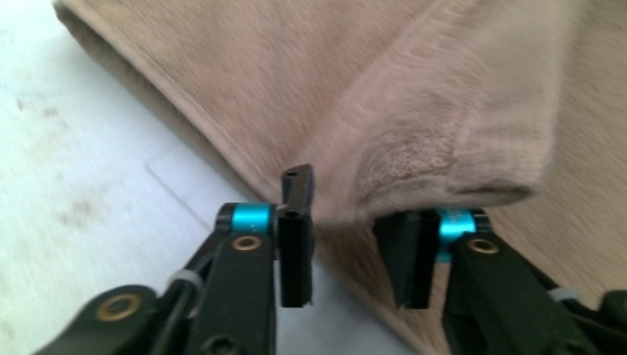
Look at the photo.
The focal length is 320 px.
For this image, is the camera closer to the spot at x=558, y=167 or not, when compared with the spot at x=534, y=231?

no

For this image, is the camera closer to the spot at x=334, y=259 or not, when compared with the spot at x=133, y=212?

yes

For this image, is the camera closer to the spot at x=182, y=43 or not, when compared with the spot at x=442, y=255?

no

